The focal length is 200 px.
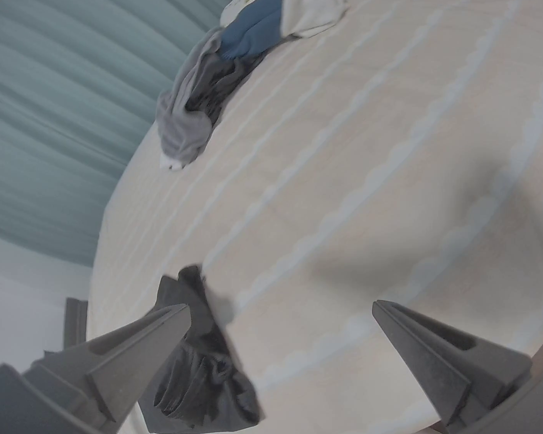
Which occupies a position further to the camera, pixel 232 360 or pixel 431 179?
pixel 232 360

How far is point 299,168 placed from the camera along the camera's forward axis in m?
0.201

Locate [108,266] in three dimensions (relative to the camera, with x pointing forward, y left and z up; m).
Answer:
(0.642, 0.635, -0.197)

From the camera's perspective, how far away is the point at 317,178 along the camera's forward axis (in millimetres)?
184

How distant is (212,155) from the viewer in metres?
0.335

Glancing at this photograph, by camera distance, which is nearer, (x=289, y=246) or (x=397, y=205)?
(x=397, y=205)

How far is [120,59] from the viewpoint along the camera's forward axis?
34.96 inches

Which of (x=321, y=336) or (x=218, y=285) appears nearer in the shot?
(x=321, y=336)

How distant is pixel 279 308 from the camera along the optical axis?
0.547 ft

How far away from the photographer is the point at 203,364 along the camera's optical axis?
186 mm

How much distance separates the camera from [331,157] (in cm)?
18.1

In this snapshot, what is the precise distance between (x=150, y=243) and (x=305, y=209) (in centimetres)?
37.0

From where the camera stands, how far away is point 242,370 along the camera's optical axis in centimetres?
16.7

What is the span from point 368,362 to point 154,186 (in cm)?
58.4

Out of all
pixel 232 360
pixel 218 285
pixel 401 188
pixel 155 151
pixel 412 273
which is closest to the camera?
pixel 412 273

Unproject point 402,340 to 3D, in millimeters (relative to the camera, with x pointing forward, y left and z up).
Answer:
(63, -51, -50)

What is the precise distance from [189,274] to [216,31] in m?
0.516

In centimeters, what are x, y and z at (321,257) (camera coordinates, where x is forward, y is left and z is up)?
(15.9, -4.0, -3.3)

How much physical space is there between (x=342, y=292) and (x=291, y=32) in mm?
421

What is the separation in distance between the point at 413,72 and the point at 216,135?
0.324 metres

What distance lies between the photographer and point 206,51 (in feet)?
1.040

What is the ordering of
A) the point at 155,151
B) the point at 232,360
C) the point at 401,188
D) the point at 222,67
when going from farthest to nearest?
1. the point at 155,151
2. the point at 222,67
3. the point at 232,360
4. the point at 401,188

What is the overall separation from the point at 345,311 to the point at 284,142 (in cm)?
18.9
